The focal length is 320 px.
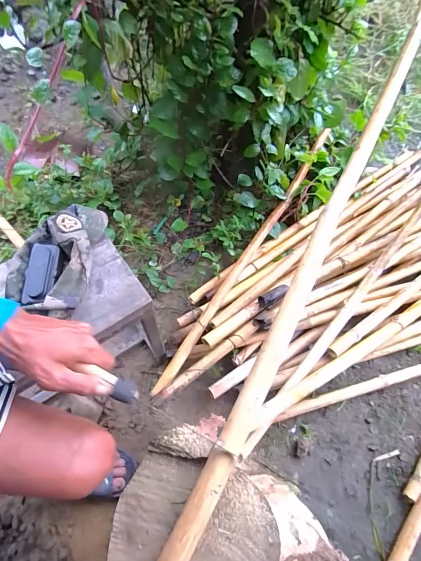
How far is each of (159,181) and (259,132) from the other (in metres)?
0.425

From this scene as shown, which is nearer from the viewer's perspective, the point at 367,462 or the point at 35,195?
the point at 367,462

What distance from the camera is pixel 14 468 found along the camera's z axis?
13.38 inches

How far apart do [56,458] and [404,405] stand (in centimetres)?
86.3

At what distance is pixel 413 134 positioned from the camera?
1.354 metres

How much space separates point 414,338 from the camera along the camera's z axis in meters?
0.921

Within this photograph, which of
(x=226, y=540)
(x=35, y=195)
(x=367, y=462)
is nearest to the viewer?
(x=226, y=540)

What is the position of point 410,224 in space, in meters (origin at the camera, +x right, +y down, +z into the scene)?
(0.573, -0.157, 0.962)

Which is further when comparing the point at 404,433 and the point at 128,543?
the point at 404,433

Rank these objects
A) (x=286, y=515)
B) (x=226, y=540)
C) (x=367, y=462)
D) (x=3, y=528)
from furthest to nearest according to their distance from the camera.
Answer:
(x=367, y=462), (x=3, y=528), (x=286, y=515), (x=226, y=540)

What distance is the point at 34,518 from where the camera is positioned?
0.690 metres

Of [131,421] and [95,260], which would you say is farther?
[131,421]

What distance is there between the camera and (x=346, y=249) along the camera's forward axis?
0.966 meters

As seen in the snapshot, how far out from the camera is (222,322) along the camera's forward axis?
2.738ft

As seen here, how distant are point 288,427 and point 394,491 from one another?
28.0 cm

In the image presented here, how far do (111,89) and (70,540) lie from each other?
1.126 m

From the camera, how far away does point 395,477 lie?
783 millimetres

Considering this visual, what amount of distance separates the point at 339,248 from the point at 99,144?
1008mm

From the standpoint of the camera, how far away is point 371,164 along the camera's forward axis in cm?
124.2

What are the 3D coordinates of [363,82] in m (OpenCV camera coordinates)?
(0.627, -0.808, 1.400)

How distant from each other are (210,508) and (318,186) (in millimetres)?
924

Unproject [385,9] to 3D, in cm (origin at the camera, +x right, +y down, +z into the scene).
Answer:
(81.8, -126.8, 162.8)

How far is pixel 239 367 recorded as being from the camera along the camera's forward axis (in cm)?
83.5
